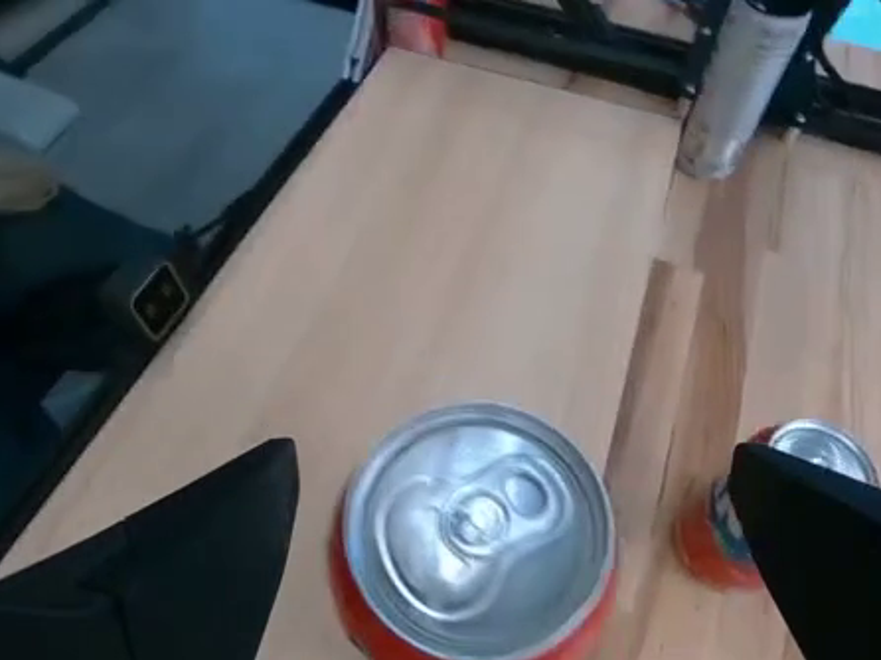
camera image wise should i go up or down to be aiming at the can near (473, 534)
down

The can near (473, 534), left or right of the fingertips, and how much, in inches?
0.4 left

If the hand keeps moving straight where it points, how far until the fingertips are level with the can near (473, 534), in inches? Leave out the unit.
0.5

